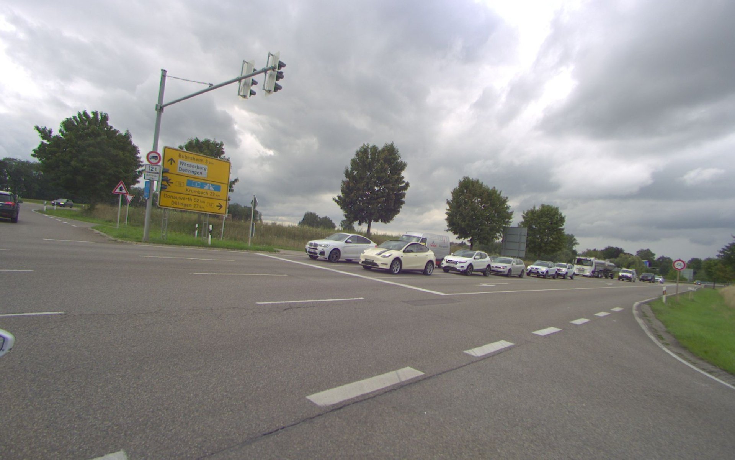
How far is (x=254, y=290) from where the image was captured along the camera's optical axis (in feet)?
28.0

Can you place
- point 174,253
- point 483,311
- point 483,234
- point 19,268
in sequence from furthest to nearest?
point 483,234 > point 174,253 > point 483,311 > point 19,268

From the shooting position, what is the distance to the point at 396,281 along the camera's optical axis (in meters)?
14.4

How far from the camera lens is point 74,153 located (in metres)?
38.2

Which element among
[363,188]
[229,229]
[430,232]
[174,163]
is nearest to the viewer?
[174,163]

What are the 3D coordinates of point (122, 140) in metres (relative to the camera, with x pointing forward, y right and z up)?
(42.23, -27.61, 10.71)

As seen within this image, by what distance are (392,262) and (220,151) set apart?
25.2m

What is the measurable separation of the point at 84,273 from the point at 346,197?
31.1 metres

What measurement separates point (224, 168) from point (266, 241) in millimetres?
14448

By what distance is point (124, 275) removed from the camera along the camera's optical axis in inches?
321

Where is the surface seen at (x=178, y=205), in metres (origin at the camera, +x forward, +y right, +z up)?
(18.51, -9.35, 1.64)

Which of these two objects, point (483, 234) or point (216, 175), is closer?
point (216, 175)

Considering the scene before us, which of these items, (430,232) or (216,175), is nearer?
(216,175)

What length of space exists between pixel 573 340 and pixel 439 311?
2.79 metres

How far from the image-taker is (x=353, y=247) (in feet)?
68.8

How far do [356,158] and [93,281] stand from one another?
3335cm

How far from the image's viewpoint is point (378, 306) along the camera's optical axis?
847cm

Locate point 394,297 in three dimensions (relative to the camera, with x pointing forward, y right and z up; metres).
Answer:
(10.07, 0.67, -1.47)

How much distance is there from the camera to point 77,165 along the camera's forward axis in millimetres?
38409

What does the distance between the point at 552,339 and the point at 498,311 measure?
2.82m

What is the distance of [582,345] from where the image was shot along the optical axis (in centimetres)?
729

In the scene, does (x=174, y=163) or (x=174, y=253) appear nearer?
(x=174, y=253)

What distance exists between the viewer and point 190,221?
1419 inches
